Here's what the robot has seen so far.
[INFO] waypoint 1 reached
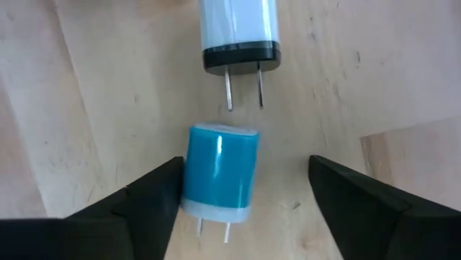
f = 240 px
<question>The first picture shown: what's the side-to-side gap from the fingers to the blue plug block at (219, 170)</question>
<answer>Left: 0.6 inches</answer>
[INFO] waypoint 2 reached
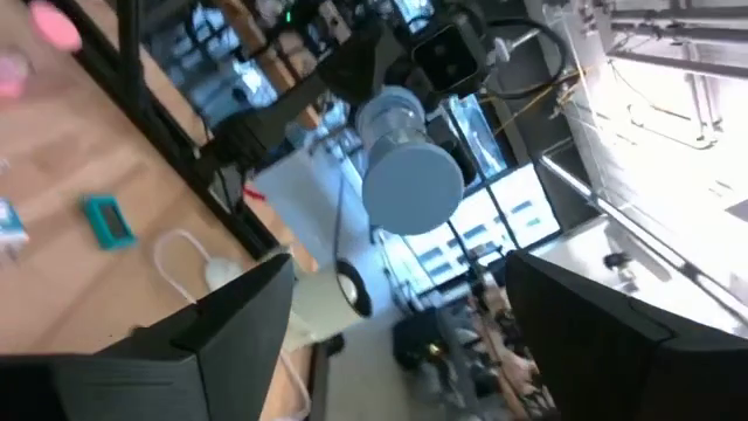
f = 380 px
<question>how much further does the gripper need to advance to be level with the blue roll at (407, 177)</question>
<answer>Roughly 2.3 inches</answer>
